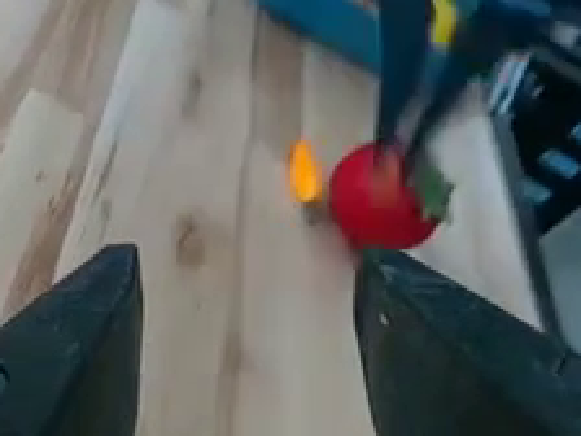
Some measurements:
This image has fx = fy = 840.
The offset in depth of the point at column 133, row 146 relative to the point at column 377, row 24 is -16 cm.
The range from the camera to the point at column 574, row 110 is 86 cm.
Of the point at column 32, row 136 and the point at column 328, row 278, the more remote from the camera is the point at column 328, row 278.
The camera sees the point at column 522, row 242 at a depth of 63 cm.
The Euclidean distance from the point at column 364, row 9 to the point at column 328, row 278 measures 23 cm.
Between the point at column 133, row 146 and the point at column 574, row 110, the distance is 55 cm.
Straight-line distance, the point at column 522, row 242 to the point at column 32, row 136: 37 cm.
